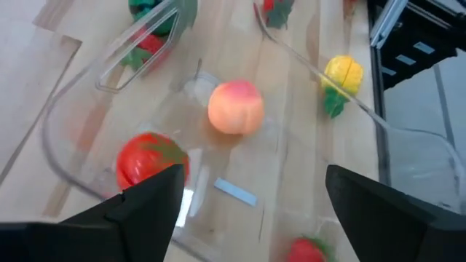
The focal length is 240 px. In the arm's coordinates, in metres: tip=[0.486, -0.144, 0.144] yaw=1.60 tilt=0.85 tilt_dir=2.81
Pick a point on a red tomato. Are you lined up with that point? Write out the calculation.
Red tomato: pixel (149, 158)
Where the gripper would land if it went straight down: (197, 207)
Gap right in the picture: about -0.046 m
Gap up in the picture: about 0.025 m
Picture right, in the arm's axes = (cos(yaw), sin(yaw)) = (cos(1.60), sin(1.60)) = (-0.029, 1.000)
Picture up, in the arm's axes = (-sin(yaw), cos(yaw)) = (-1.000, -0.029)
Move = gap right * picture right + gap up * picture up = -0.046 * (-0.029, 1.000) + 0.025 * (-1.000, -0.029) = (-0.024, -0.047) m
Target = tip + move = (0.486, -0.144) + (-0.024, -0.047) = (0.462, -0.191) m
Distance to move = sqrt((-0.024)^2 + (-0.047)^2) = 0.053 m
Lined up (within 0.02 m)? 0.053 >= 0.02, so no
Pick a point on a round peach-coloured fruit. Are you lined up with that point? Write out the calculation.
Round peach-coloured fruit: pixel (236, 107)
Where the gripper would land if it went straight down: (197, 207)
Gap right in the picture: about 0.017 m
Gap up in the picture: about 0.079 m
Picture right, in the arm's axes = (cos(yaw), sin(yaw)) = (cos(1.60), sin(1.60)) = (-0.029, 1.000)
Picture up, in the arm's axes = (-sin(yaw), cos(yaw)) = (-1.000, -0.029)
Move = gap right * picture right + gap up * picture up = 0.017 * (-0.029, 1.000) + 0.079 * (-1.000, -0.029) = (-0.079, 0.015) m
Target = tip + move = (0.486, -0.144) + (-0.079, 0.015) = (0.407, -0.129) m
Distance to move = sqrt((-0.079)^2 + 0.015^2) = 0.080 m
Lined up (within 0.02 m)? 0.080 >= 0.02, so no
